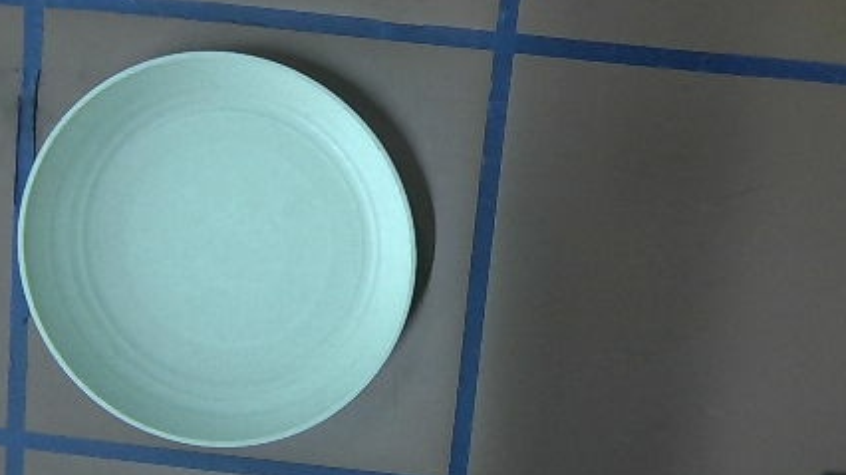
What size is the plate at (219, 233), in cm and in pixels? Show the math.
Real size ≈ 20.1 cm
Opposite edges: (127, 69), (306, 429)
Size in the image = √((306 − 127)² + (429 − 69)²) = 402 px
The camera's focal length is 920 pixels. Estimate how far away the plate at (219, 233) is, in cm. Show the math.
Distance = focal length × real size ÷ size in the image = 920 × 20.1 ÷ 402 = 46.0 cm
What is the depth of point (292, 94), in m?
0.462
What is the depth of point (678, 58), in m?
0.462
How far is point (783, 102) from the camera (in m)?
0.463
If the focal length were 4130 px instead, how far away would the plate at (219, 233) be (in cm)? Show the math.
Distance = focal length × real size ÷ size in the image = 4130 × 20.1 ÷ 402 = 206.5 cm
